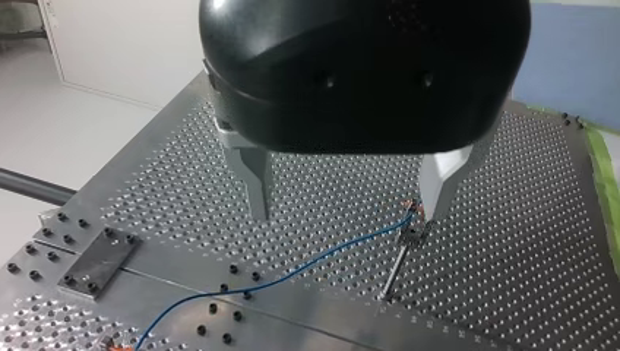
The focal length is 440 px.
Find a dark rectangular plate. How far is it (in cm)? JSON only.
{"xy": [98, 259], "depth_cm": 55.2}
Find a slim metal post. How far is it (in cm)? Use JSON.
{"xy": [398, 263], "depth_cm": 52.3}
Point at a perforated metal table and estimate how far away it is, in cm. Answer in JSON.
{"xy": [513, 242], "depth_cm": 68.6}
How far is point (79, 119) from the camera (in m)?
1.88
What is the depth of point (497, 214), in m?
0.73
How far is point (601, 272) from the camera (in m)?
0.66
